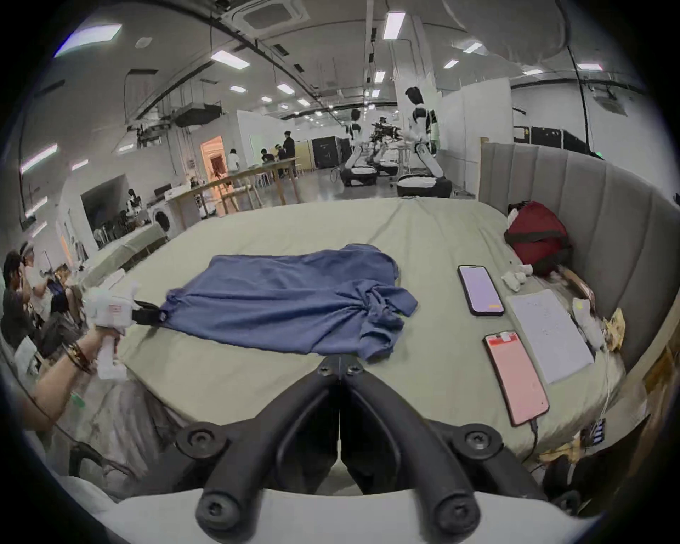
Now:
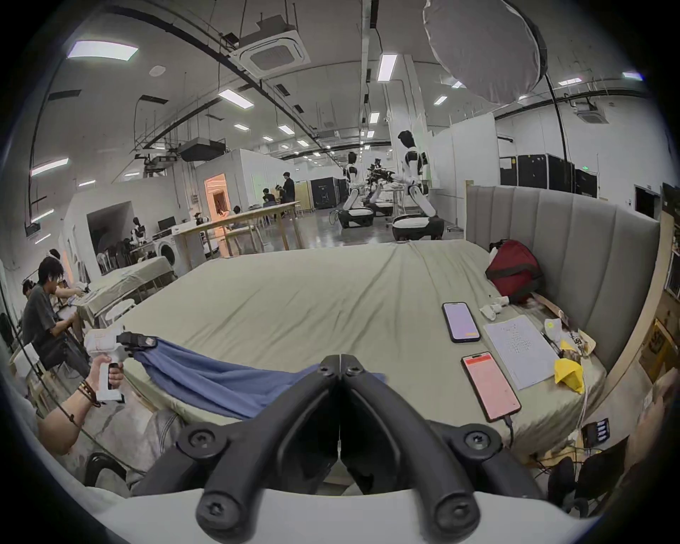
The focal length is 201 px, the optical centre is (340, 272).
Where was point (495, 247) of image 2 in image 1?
[515, 208]
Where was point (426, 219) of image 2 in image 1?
[433, 179]
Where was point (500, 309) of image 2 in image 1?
[524, 279]
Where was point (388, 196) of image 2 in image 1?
[393, 155]
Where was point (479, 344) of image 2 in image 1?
[503, 319]
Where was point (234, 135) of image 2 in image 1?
[230, 97]
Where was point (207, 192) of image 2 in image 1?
[204, 156]
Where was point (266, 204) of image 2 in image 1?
[265, 163]
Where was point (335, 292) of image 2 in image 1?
[331, 248]
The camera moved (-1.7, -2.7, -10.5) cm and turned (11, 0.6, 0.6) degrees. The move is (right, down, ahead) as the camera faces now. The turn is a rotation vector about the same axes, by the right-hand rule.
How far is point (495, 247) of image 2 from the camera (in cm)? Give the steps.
Same point in image 1: (515, 208)
Lens distortion: too large to triangulate
Depth ~ 64.7 cm
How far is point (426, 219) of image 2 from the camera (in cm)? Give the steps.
Same point in image 1: (433, 179)
Lens distortion: too large to triangulate
Depth ~ 242.2 cm
